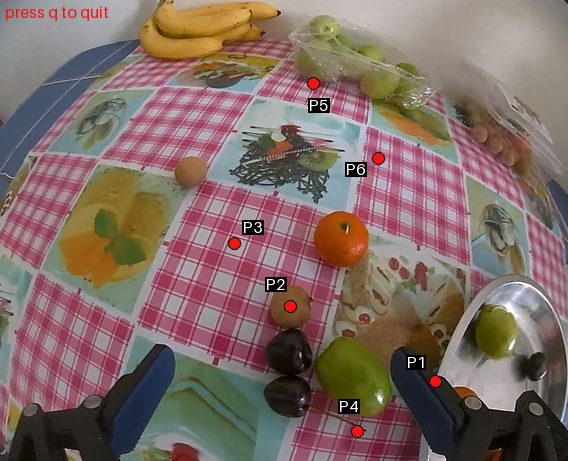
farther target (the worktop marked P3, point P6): point P6
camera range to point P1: 7 cm
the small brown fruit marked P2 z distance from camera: 15 cm
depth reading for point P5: 30 cm
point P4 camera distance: 13 cm
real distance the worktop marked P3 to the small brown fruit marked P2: 7 cm
